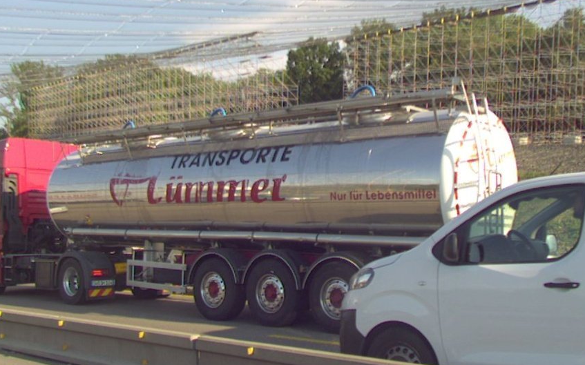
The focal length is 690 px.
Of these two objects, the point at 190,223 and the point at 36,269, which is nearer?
the point at 190,223

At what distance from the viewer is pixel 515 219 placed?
5073mm

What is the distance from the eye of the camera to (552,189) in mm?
4938

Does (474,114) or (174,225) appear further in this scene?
(174,225)

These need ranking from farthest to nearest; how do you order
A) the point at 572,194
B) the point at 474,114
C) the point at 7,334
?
the point at 474,114 → the point at 7,334 → the point at 572,194

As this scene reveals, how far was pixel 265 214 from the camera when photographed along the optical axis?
11180 millimetres

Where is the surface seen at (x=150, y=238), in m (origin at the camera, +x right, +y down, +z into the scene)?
(-2.66, 1.02, 12.83)

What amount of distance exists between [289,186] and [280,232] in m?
0.76

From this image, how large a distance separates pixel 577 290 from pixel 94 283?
11.2 m

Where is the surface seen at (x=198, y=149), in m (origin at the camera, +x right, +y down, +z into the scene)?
(-1.78, -0.60, 13.05)

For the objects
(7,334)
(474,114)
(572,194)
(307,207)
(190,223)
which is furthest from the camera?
(190,223)

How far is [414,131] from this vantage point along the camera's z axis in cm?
1000

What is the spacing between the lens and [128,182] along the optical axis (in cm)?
1339

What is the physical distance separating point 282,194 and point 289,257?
996 millimetres

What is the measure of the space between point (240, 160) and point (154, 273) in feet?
11.5

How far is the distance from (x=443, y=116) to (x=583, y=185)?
4.76 metres

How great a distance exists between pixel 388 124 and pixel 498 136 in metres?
1.75

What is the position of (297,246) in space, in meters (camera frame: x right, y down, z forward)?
(0.08, 1.02, 11.12)

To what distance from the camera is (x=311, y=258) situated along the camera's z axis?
1083 centimetres

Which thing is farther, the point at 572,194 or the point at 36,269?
the point at 36,269

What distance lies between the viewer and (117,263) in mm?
14583

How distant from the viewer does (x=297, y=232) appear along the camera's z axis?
36.3 feet

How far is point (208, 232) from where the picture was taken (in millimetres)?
11943
